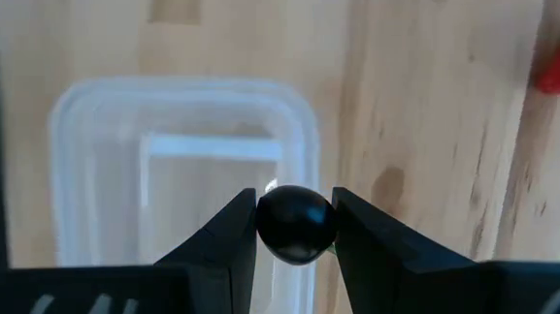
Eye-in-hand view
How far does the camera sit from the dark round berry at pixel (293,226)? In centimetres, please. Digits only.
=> 9.0
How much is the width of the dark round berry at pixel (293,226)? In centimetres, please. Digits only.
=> 2.3
